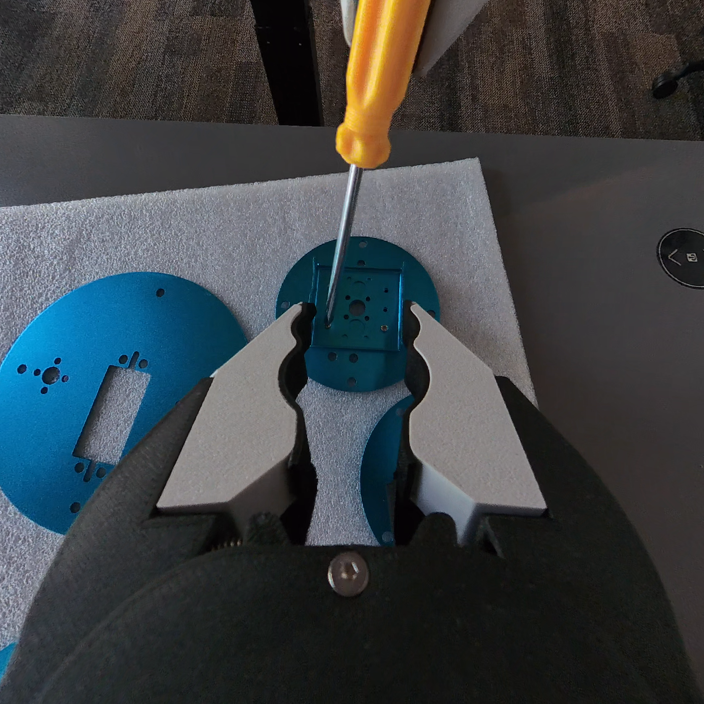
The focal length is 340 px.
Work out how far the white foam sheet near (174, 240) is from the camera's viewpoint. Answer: 7.0 inches.
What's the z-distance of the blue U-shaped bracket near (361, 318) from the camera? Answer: 6.4 inches.
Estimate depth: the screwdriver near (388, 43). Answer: 3.1 inches.
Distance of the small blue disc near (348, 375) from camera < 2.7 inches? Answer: No.
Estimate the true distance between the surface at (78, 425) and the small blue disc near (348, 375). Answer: 4.9 inches.
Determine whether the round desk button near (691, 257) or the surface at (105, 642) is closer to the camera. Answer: The surface at (105, 642).
